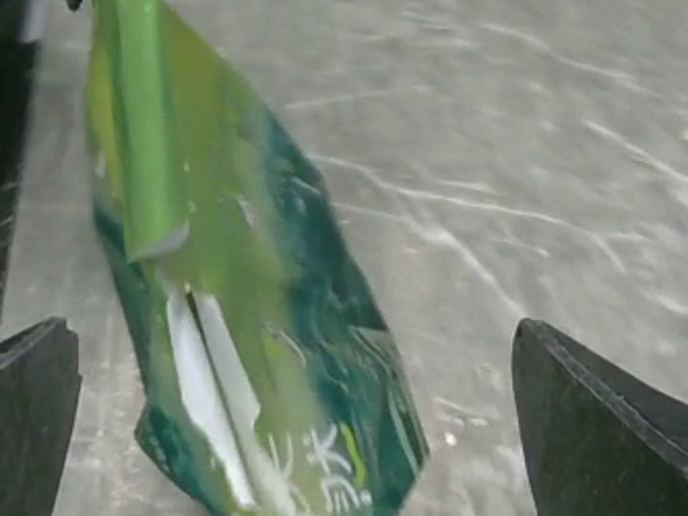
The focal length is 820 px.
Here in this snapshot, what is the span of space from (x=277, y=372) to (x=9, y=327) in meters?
0.240

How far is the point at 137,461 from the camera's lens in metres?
0.433

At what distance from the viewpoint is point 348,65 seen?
54.9 cm

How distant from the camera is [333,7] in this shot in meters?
0.570

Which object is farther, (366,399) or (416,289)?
(416,289)

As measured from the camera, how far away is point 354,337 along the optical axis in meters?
0.348

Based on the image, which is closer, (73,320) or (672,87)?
(73,320)

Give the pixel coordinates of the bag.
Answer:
(244, 308)

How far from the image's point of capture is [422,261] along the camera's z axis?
0.486 metres

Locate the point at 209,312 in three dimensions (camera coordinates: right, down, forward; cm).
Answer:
(-4.0, 1.6, 24.1)

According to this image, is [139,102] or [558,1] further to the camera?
[558,1]

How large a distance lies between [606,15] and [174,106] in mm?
460

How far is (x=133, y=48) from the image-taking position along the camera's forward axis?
0.185m

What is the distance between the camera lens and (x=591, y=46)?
22.01 inches

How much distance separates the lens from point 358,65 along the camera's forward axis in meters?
0.549

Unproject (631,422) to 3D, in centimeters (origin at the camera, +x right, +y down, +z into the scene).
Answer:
(3.4, 2.0, 9.8)

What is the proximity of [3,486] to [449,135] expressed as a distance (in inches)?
17.33

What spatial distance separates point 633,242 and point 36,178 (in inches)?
14.63
